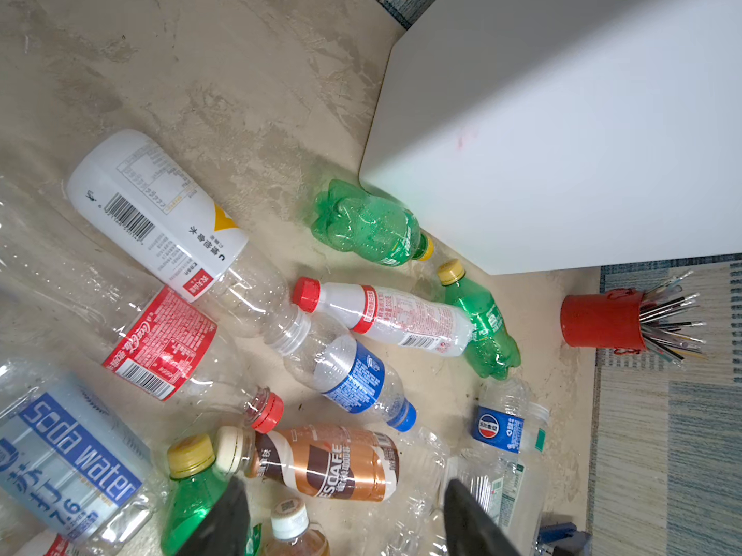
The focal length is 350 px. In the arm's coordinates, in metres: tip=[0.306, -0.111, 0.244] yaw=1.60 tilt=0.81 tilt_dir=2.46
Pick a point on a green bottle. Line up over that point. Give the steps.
Green bottle: pixel (362, 224)
Spot straight below the gripper: (194, 402)
Offset right in the image ≈ 0.135 m
Offset up in the image ≈ 0.139 m
Image right, in the arm's axes = (cos(yaw), sin(yaw)) = (cos(1.60), sin(1.60)) = (-0.029, 1.000)
Image up, in the arm's axes = (-sin(yaw), cos(yaw)) = (-1.000, -0.029)
Move = offset right · image right + offset up · image up = 0.135 · (-0.029, 1.000) + 0.139 · (-1.000, -0.029) = (-0.143, 0.131) m
Goal = tip + move = (0.306, -0.111) + (-0.143, 0.131) = (0.163, 0.020) m
Distance to move = √((-0.143)² + 0.131²) = 0.194 m
Lined up already (within 0.02 m)? 0.194 ≥ 0.02, so no
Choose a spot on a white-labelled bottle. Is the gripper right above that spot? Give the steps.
White-labelled bottle: pixel (387, 314)
Spot straight below the gripper: (194, 402)
Offset right in the image ≈ 0.172 m
Offset up in the image ≈ 0.063 m
Image right, in the arm's axes = (cos(yaw), sin(yaw)) = (cos(1.60), sin(1.60)) = (-0.029, 1.000)
Image up, in the arm's axes = (-sin(yaw), cos(yaw)) = (-1.000, -0.029)
Move = offset right · image right + offset up · image up = 0.172 · (-0.029, 1.000) + 0.063 · (-1.000, -0.029) = (-0.068, 0.170) m
Goal = tip + move = (0.306, -0.111) + (-0.068, 0.170) = (0.238, 0.059) m
Distance to move = √((-0.068)² + 0.170²) = 0.183 m
Lined up (within 0.02 m)? 0.183 ≥ 0.02, so no
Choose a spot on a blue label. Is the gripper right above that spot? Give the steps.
Blue label: pixel (355, 394)
Spot straight below the gripper: (194, 402)
Offset right in the image ≈ 0.133 m
Offset up in the image ≈ -0.005 m (as if seen from straight overhead; perspective puts the point's pixel above the landing spot)
Image right, in the arm's axes = (cos(yaw), sin(yaw)) = (cos(1.60), sin(1.60)) = (-0.029, 1.000)
Image up, in the arm's axes = (-sin(yaw), cos(yaw)) = (-1.000, -0.029)
Move = offset right · image right + offset up · image up = 0.133 · (-0.029, 1.000) + (-0.005) · (-1.000, -0.029) = (0.001, 0.133) m
Goal = tip + move = (0.306, -0.111) + (0.001, 0.133) = (0.307, 0.022) m
Distance to move = √(0.001² + 0.133²) = 0.133 m
Lined up (within 0.02 m)? 0.133 ≥ 0.02, so no
